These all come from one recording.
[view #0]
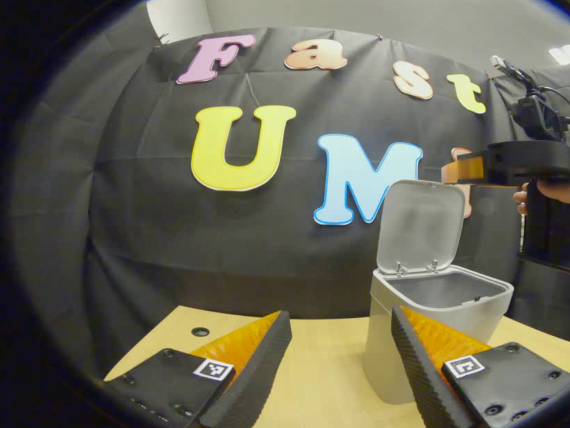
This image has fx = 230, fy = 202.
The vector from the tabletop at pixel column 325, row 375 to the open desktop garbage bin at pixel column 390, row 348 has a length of 0.209 meters.
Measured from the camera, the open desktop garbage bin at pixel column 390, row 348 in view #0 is 0.271 meters away.
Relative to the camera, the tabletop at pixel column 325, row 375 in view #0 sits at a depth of 0.368 meters.
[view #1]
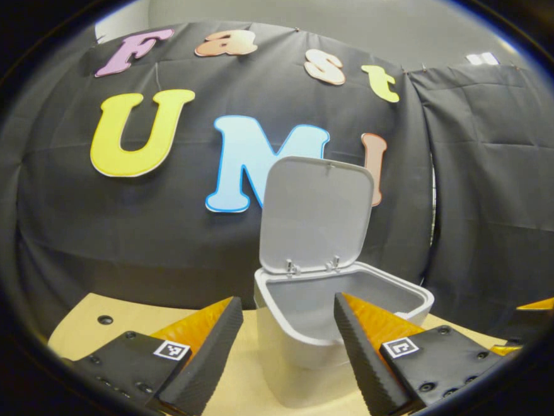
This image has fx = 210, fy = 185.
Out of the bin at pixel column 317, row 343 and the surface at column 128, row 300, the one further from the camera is the surface at column 128, row 300.
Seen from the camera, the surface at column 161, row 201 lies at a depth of 0.517 meters.
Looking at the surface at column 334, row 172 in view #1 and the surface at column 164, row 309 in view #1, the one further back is the surface at column 164, row 309 in view #1.
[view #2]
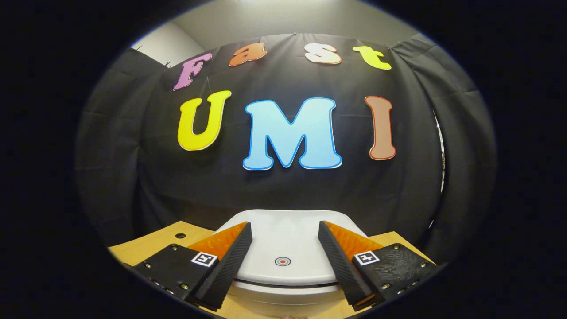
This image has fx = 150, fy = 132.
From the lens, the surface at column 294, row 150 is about 0.458 meters away.
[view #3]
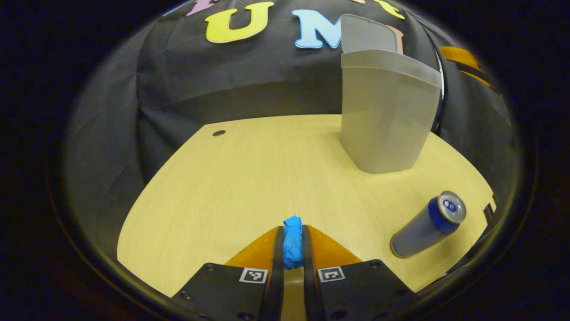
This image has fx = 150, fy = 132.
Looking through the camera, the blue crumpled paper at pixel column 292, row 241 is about 0.108 meters away.
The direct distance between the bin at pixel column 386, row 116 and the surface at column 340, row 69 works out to 0.533 meters.
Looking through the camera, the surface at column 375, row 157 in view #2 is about 0.463 meters away.
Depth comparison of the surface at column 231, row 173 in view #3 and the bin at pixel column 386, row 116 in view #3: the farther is the surface at column 231, row 173 in view #3.
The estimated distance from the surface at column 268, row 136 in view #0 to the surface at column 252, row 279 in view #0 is 0.531 meters.
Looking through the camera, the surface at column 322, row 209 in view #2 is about 0.492 meters away.
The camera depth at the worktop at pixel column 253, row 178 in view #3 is 0.322 meters.
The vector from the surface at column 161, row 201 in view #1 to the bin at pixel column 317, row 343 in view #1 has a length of 0.554 meters.
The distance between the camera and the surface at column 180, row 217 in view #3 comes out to 0.224 meters.
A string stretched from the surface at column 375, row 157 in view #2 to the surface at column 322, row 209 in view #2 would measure 0.307 meters.
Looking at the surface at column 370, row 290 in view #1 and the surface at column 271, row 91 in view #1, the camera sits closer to the surface at column 370, row 290 in view #1.
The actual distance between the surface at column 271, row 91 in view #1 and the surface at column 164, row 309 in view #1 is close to 0.913 meters.
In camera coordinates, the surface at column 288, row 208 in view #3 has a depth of 0.247 meters.
